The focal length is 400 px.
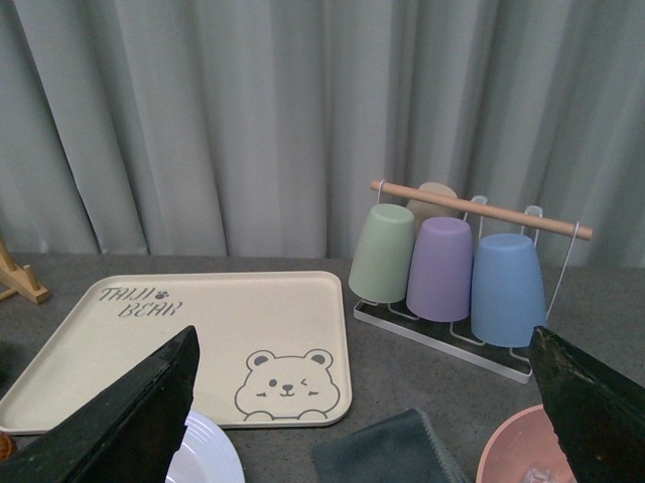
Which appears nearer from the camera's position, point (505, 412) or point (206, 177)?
point (505, 412)

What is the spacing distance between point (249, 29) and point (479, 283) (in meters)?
0.427

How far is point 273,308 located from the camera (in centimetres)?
58.4

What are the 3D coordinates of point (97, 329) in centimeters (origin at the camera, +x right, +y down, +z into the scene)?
(-31.2, 11.6, 55.0)

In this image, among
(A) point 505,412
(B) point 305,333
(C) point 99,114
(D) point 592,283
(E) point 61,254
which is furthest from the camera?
(E) point 61,254

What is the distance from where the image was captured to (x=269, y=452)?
392mm

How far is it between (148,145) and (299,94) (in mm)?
238

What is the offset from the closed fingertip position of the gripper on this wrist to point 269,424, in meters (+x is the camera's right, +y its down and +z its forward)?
(-0.062, 0.159, 0.307)

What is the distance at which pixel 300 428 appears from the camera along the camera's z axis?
1.357ft

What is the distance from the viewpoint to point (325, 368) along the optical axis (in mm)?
481

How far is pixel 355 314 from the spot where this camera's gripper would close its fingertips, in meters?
0.468

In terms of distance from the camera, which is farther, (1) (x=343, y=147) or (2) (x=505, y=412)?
(1) (x=343, y=147)

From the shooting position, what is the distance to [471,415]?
1.392 feet

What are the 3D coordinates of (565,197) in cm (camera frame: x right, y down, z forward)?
(40.3, -8.0, 66.0)

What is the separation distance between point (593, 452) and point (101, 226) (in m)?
0.743

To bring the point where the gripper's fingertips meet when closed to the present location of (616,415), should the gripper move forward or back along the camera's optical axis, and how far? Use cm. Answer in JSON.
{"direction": "back", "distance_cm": 2.7}

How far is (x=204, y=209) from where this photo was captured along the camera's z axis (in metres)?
0.663

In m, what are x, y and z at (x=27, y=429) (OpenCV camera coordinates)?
(-0.309, 0.192, 0.416)

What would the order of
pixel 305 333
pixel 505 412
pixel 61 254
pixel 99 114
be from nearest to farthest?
pixel 505 412
pixel 305 333
pixel 99 114
pixel 61 254

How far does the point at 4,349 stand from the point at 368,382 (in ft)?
1.555

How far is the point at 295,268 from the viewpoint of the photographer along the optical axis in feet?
2.234

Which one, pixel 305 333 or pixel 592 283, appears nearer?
pixel 305 333

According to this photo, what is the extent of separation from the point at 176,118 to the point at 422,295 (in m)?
0.423

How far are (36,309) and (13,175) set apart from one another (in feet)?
0.748

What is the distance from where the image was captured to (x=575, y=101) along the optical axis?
59.2 centimetres

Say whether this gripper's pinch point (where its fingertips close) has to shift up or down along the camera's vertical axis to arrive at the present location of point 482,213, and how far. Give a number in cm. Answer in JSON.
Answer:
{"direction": "up", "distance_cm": 6.0}

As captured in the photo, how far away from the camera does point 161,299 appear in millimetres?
605
